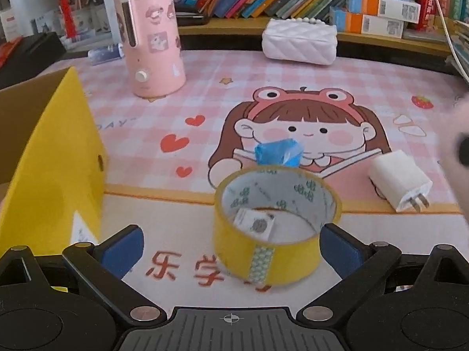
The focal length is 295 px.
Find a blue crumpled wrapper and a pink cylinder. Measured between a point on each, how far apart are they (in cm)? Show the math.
Blue crumpled wrapper: at (277, 153), depth ≈ 26.0 cm
Pink cylinder: at (153, 39), depth ≈ 35.8 cm
Gap in the image plane ≈ 21.1 cm
Depth gap = 35.8 − 26.0 = 9.8 cm
Distance = √(gap in the image plane² + depth gap²) = √(21.1² + 9.8²) = 23.3 cm
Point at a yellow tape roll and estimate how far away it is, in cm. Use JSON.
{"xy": [295, 253], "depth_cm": 17.0}
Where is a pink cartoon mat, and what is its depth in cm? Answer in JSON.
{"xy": [161, 106], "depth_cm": 39.6}
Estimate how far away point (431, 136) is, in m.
0.31
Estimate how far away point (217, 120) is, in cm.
35.9
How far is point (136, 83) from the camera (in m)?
0.41
